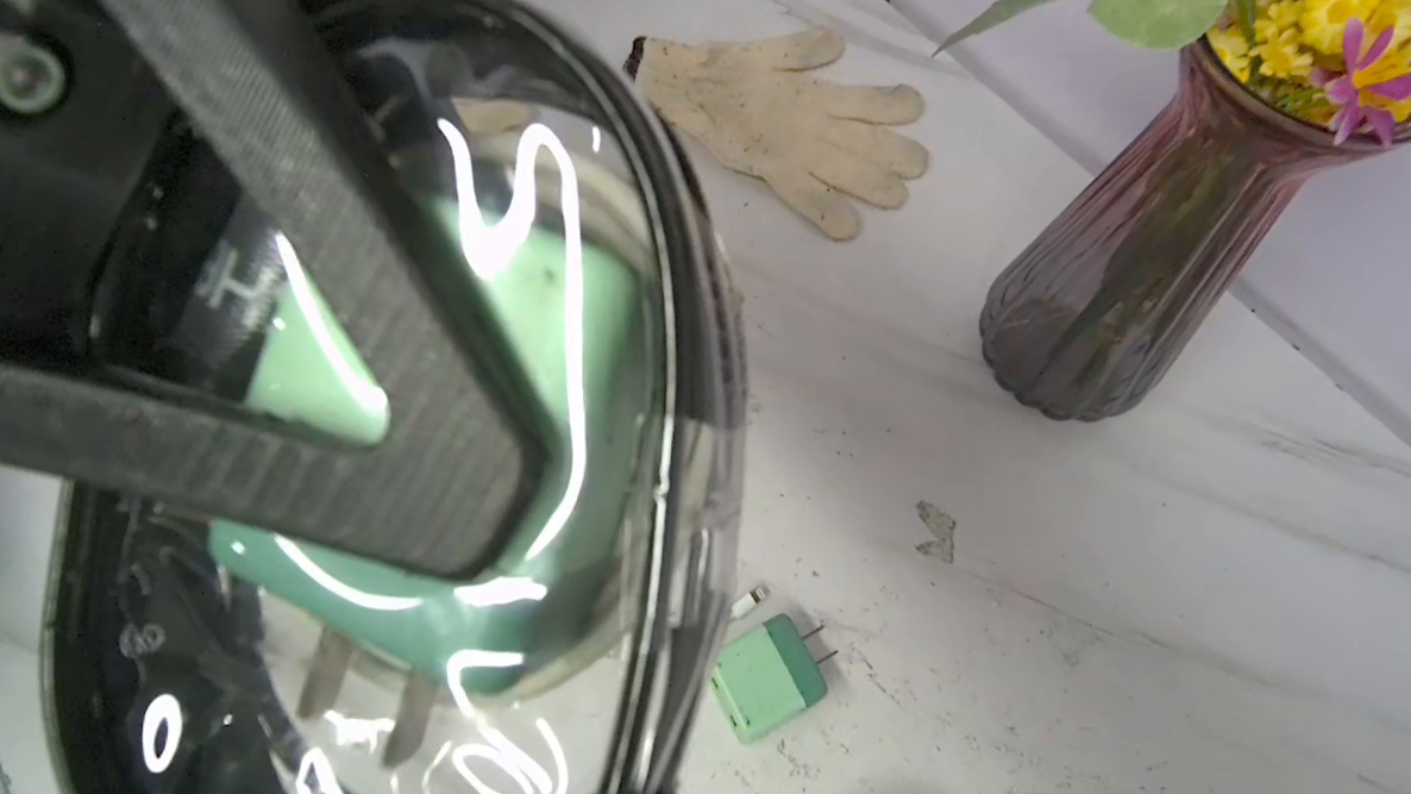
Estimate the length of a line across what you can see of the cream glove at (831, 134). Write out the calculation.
Real span ~ 17.9 cm
Endpoints: (702, 45), (907, 187)
Apparent span = sqrt((907 - 702)**2 + (187 - 45)**2) = 249 px
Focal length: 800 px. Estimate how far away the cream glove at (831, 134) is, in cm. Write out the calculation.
Depth = focal length * real span / apparent span = 800 * 17.9 / 249 = 57.5 cm
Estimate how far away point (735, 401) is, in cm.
8.6
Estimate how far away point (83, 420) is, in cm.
7.9
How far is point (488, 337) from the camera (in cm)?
7.8
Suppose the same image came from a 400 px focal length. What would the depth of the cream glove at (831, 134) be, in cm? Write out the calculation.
Depth = focal length * real span / apparent span = 400 * 17.9 / 249 = 28.8 cm
